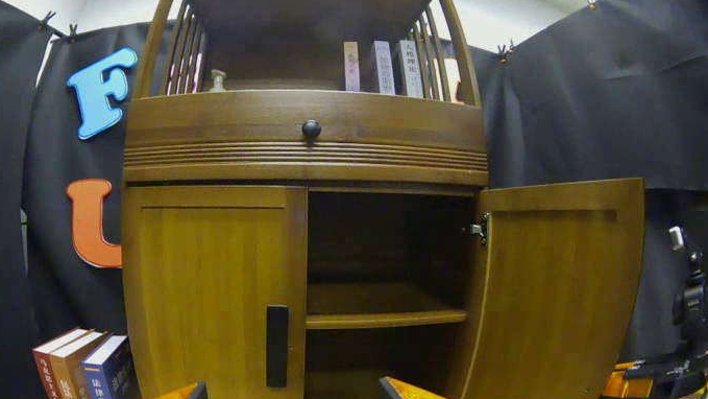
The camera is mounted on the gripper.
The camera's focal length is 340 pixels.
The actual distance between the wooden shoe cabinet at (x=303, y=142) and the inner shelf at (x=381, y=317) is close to 31cm.
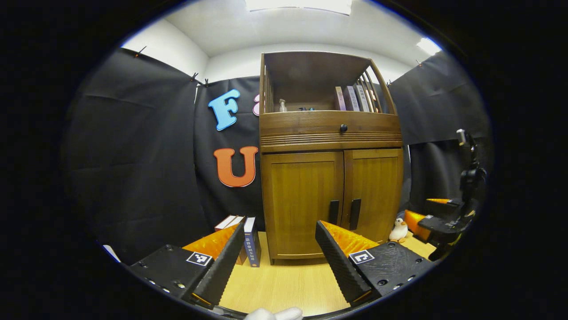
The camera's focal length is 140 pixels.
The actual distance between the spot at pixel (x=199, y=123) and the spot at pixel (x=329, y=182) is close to 98cm.
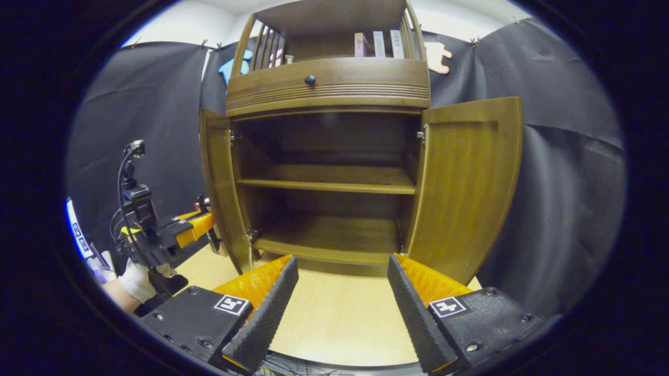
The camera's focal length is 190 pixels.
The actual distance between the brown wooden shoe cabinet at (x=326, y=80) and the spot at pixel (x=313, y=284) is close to 71cm.
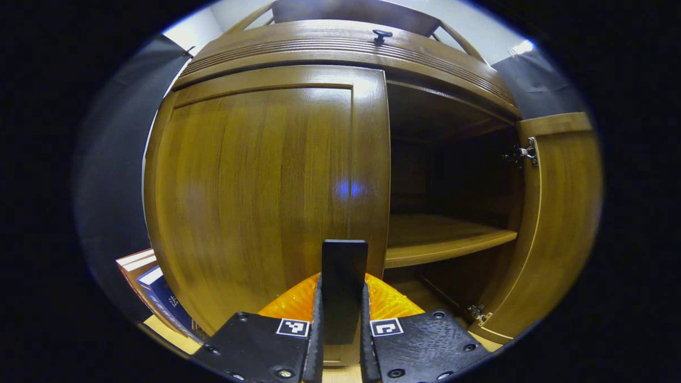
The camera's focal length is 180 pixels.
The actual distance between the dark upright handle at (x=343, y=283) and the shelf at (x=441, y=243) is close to 14cm.
